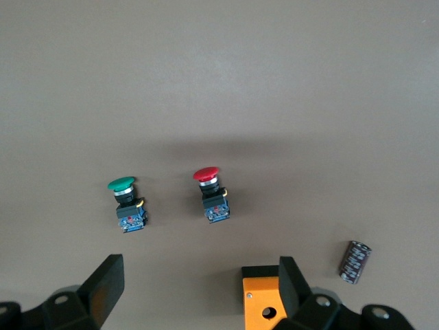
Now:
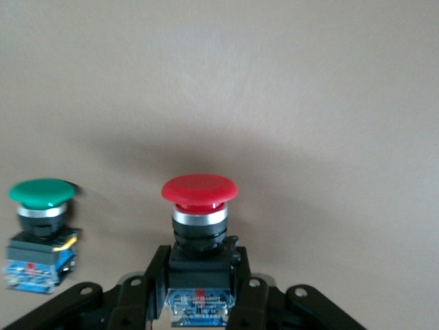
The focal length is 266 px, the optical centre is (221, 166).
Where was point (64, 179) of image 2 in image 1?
[126, 176]
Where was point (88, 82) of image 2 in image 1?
[119, 126]
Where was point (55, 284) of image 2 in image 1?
[143, 224]
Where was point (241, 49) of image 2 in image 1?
[181, 81]
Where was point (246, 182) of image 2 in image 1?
[211, 141]
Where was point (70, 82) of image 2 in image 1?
[111, 129]
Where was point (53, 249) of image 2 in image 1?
[136, 206]
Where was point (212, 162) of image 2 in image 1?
[190, 138]
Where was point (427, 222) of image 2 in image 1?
[309, 123]
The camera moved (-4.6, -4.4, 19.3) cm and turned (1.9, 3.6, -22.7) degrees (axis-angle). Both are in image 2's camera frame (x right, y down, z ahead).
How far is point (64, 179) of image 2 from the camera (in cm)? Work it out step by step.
In image 1: (126, 176)
Lens distortion: small
Corrected for the turn = (126, 176) rotated by (-1.9, -3.6, 22.7) degrees = (109, 143)
Shift in x = 109 - 64 = 45 px
Pixels from centre = 109 - 221 = -112 px
Depth = (focal length * move right - pixels from centre * move ahead) / shift = (266 * (-4.6) - (-112) * 19.3) / 45 = (-1223.6 - (-2161.6)) / 45 = 938 / 45 = 20.8 cm
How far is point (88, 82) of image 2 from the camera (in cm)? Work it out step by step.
In image 1: (119, 126)
Lens distortion: small
Corrected for the turn = (119, 126) rotated by (-1.9, -3.6, 22.7) degrees = (123, 94)
Shift in x = 123 - 88 = 35 px
Pixels from centre = 123 - 221 = -98 px
Depth = (focal length * move right - pixels from centre * move ahead) / shift = (266 * (-4.6) - (-98) * 19.3) / 35 = (-1223.6 - (-1891.4)) / 35 = 667.8 / 35 = 19.1 cm
